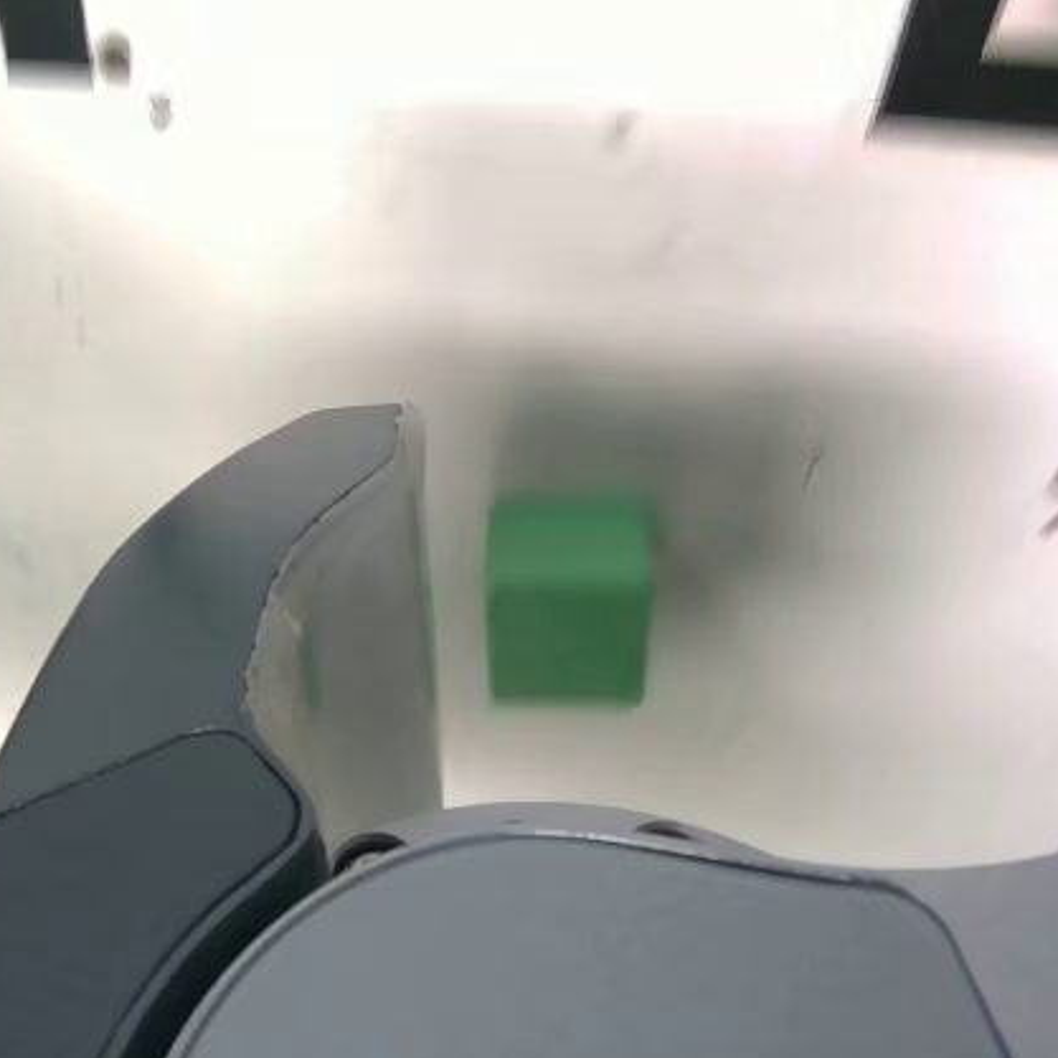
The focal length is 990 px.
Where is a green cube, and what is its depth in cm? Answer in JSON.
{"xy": [569, 556], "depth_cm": 24.2}
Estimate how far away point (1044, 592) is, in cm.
26.6
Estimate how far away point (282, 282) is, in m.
0.24
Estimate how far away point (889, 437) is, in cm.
24.6
